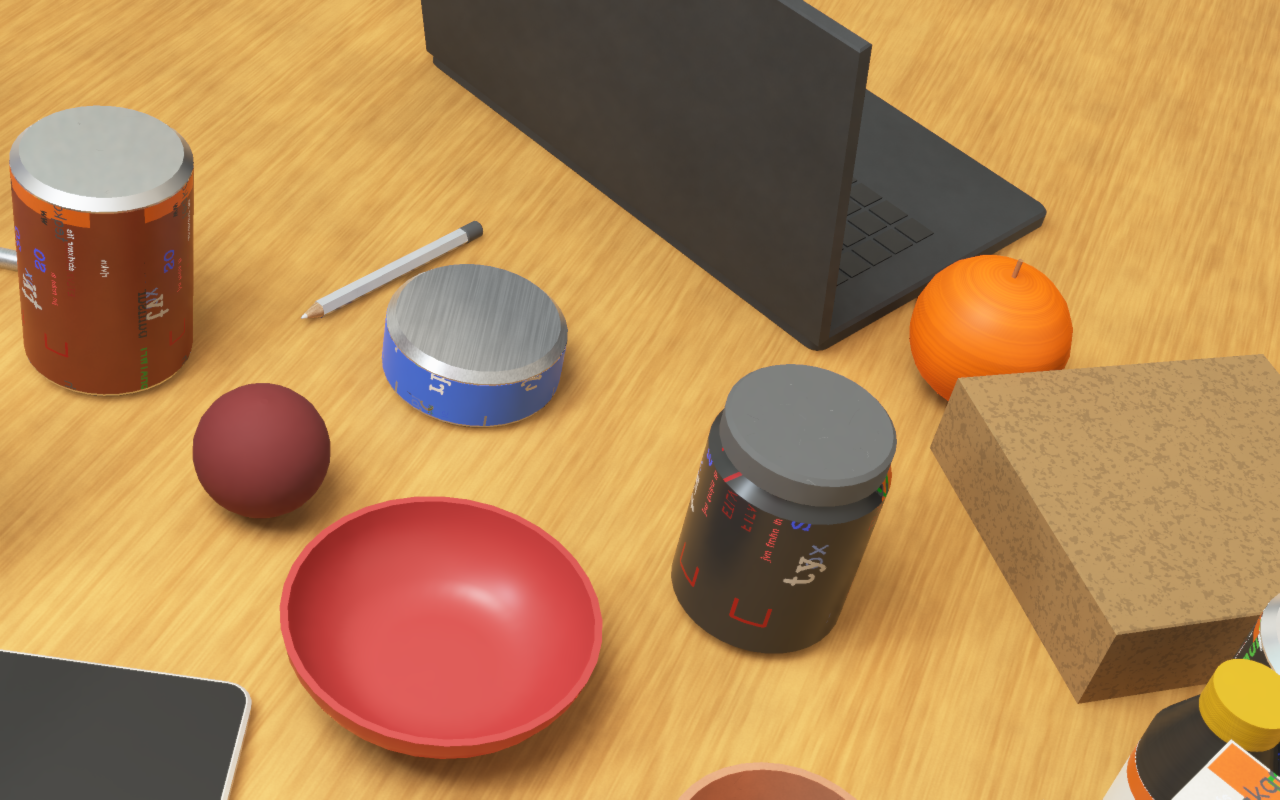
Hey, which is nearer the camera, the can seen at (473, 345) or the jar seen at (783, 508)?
the jar

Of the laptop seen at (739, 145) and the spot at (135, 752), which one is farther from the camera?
the laptop seen at (739, 145)

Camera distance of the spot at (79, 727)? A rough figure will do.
approximately 0.63 meters

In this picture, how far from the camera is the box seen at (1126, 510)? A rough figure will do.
approximately 0.76 meters

